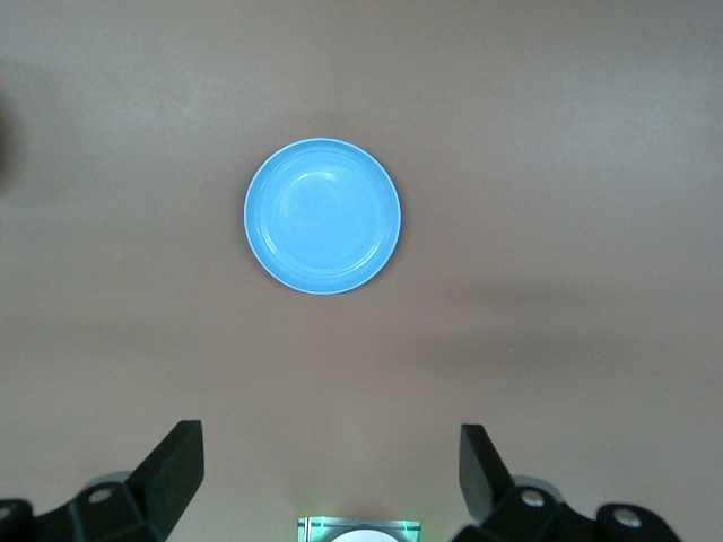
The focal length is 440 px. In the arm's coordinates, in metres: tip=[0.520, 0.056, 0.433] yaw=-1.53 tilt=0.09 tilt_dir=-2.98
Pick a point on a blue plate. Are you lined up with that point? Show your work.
Blue plate: at (322, 213)
Going straight down, the gripper lands at: (349, 252)
Gap right in the picture ≈ -0.034 m
Gap up in the picture ≈ 0.051 m
Picture right, in the arm's axes = (cos(yaw), sin(yaw)) = (cos(-1.53), sin(-1.53)) = (0.041, -0.999)
Picture up, in the arm's axes = (-sin(yaw), cos(yaw)) = (0.999, 0.041)
Move = gap right × picture right + gap up × picture up = -0.034 × (0.041, -0.999) + 0.051 × (0.999, 0.041) = (0.050, 0.036) m
Target = tip + move = (0.520, 0.056) + (0.050, 0.036) = (0.570, 0.092) m
Length of the move = √(0.050² + 0.036²) = 0.062 m
Lined up (within 0.02 m)? 0.062 ≥ 0.02, so no
